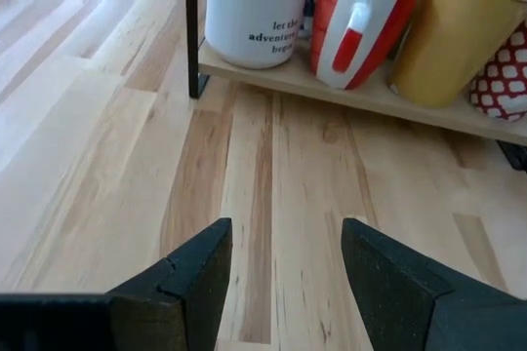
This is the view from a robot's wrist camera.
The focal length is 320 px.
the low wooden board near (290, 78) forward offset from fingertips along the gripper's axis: 26.1 cm.
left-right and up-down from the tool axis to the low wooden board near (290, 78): 1.9 cm right, 4.0 cm up.
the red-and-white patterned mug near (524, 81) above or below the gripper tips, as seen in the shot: Above.
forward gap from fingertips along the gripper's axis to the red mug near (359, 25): 19.1 cm.
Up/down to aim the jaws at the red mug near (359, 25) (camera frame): Up.
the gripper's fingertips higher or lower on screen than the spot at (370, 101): Lower.
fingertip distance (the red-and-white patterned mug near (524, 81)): 35.1 cm.
